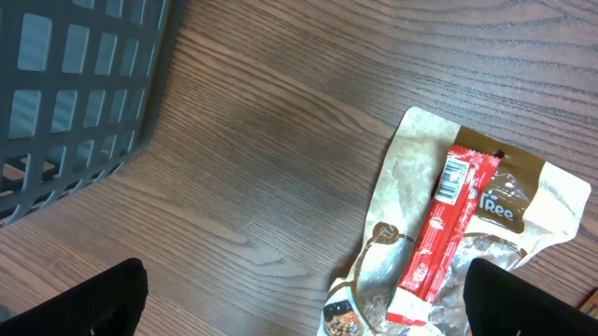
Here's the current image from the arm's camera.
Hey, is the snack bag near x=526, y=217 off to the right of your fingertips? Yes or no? yes
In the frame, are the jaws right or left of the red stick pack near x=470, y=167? left
